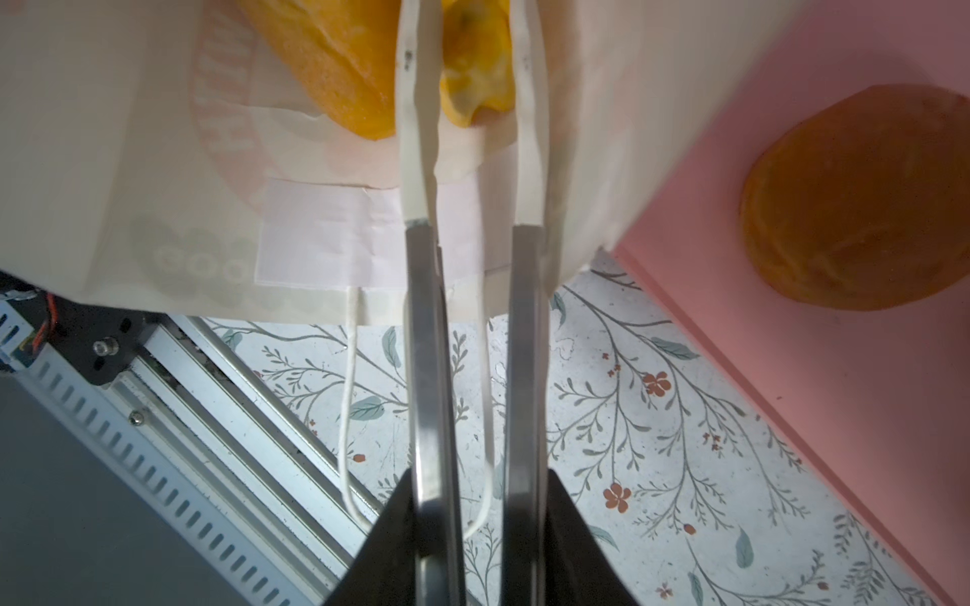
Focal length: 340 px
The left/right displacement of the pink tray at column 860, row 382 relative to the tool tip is 21.2cm right.
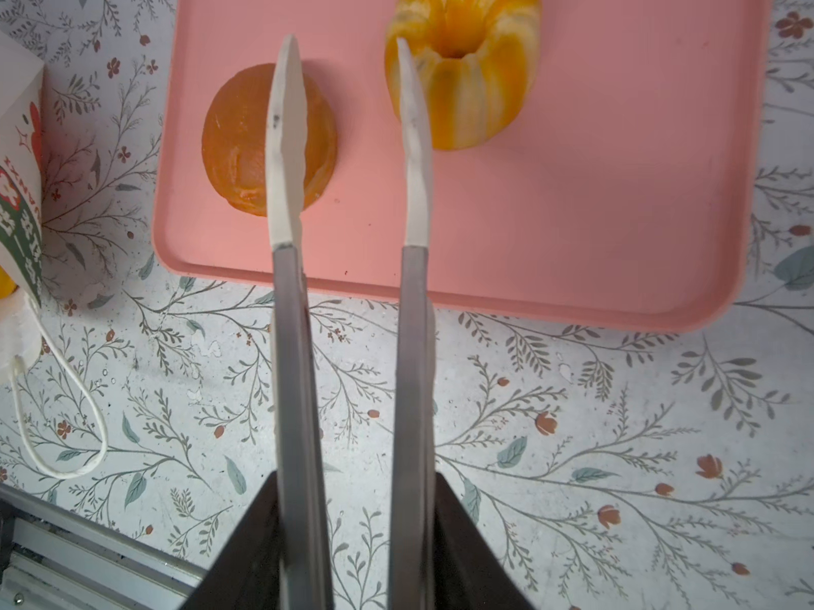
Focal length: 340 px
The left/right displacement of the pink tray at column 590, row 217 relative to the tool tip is 14.0cm right.
